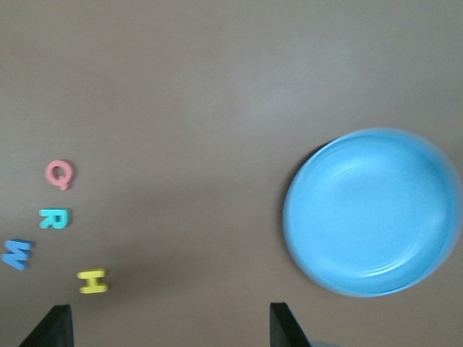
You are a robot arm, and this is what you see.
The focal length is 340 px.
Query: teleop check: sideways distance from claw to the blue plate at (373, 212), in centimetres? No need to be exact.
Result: right 23 cm
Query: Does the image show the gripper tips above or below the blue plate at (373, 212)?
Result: below
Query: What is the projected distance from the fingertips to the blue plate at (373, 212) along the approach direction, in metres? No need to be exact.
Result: 0.24 m
